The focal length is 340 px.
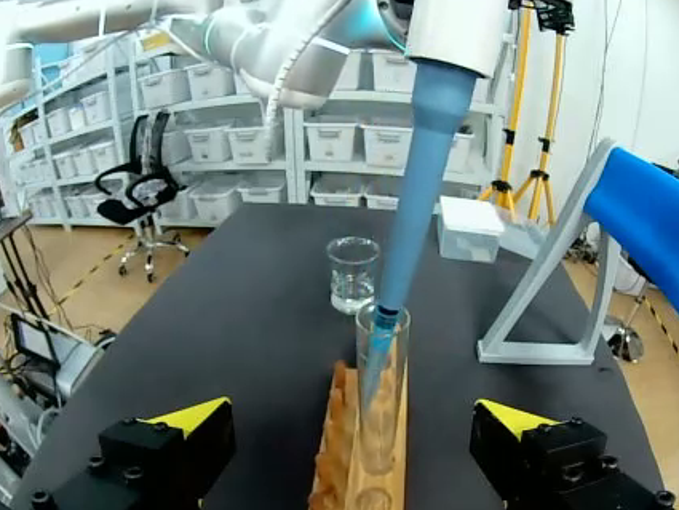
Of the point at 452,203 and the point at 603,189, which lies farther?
the point at 452,203

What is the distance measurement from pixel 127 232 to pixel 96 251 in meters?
0.332

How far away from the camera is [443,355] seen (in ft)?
1.208

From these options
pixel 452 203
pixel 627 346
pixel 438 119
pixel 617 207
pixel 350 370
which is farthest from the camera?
pixel 627 346

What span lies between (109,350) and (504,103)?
6.544 ft

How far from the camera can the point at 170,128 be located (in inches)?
79.24

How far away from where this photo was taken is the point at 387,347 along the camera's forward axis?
0.123m

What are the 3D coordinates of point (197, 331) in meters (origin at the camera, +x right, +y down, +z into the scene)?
(-0.187, 0.097, 0.405)

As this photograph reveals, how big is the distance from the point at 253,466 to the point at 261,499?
35mm

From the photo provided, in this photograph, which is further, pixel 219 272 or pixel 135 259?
pixel 135 259

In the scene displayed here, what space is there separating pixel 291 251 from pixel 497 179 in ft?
5.425

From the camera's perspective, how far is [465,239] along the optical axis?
53.4 centimetres

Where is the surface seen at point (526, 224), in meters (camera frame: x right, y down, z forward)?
(0.385, -0.070, 0.621)

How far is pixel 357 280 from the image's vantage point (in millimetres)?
408

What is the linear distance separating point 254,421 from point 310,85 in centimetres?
35.1

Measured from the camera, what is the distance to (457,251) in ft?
1.802

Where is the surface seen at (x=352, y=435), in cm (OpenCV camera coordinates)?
(1.0, 15.8, 26.6)

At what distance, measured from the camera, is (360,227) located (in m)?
0.659

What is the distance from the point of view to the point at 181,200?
7.111 ft

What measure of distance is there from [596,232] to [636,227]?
2741 millimetres

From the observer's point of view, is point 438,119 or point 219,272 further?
point 219,272

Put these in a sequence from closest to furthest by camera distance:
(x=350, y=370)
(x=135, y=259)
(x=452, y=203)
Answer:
(x=350, y=370) < (x=452, y=203) < (x=135, y=259)

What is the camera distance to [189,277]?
1.694 feet
